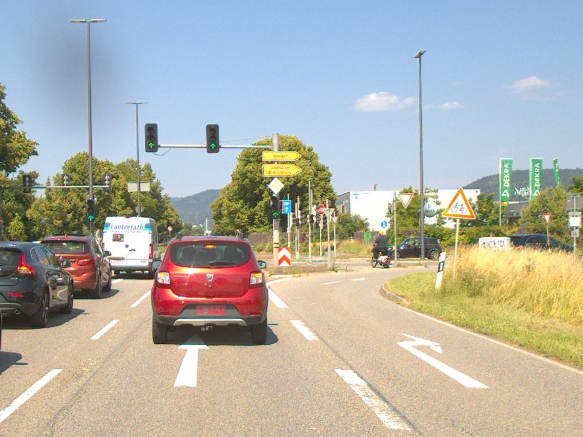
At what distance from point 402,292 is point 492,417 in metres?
13.9

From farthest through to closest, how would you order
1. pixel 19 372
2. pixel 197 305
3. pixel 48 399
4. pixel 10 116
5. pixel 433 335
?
1. pixel 10 116
2. pixel 433 335
3. pixel 197 305
4. pixel 19 372
5. pixel 48 399

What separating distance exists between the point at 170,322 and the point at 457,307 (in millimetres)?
7995

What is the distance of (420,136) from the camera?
5238cm

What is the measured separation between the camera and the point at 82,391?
8.08 metres

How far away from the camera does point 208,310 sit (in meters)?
11.7

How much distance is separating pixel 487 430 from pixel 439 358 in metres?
4.12

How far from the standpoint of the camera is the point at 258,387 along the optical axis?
846 centimetres

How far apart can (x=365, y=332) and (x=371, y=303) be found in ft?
20.1

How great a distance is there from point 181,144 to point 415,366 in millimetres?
33332

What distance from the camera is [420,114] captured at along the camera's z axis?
172ft

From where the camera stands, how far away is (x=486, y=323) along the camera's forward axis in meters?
14.7

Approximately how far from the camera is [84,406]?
7.48m

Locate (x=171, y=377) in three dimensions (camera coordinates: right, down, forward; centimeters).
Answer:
(-135, 169, 910)

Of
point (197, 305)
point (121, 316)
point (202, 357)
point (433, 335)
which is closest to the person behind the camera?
point (202, 357)

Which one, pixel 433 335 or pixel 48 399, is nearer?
pixel 48 399

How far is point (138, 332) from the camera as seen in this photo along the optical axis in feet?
44.3

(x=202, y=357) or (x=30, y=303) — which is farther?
(x=30, y=303)

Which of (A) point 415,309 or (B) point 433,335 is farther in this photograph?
(A) point 415,309

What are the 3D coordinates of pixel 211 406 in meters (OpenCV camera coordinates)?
(-0.73, 1.65, 7.51)

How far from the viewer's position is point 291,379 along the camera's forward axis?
9041 millimetres

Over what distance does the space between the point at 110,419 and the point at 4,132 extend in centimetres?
5958

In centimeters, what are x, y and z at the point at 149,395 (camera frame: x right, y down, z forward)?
(-140, 166, 800)
